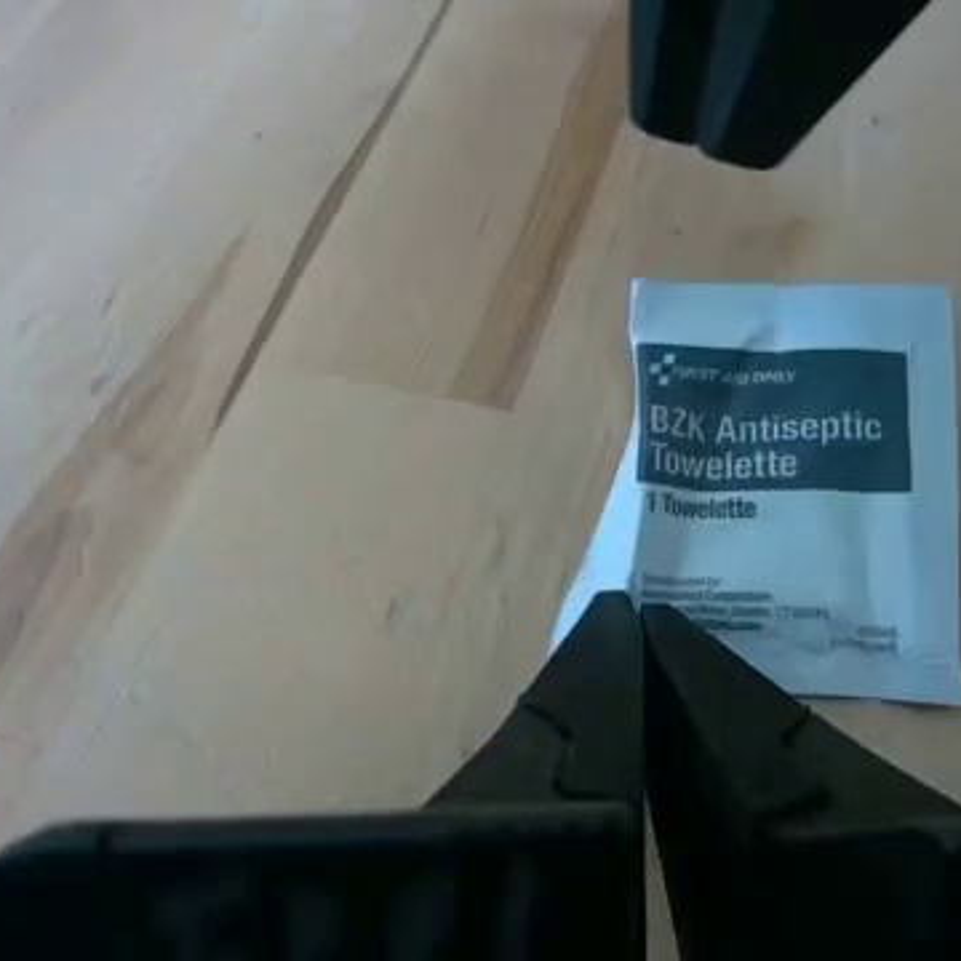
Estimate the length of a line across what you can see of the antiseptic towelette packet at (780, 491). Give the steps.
Physical size ≈ 4.5 cm
Edges: (612, 489), (959, 495)
Apparent size = √((959 − 612)² + (495 − 489)²) = 347 px
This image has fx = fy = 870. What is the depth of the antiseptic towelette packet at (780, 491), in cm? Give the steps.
Depth = focal length × physical size ÷ apparent size = 870 × 4.5 ÷ 347 = 11.3 cm
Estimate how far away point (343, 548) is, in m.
0.120
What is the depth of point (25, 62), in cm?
17.3
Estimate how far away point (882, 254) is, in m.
0.135
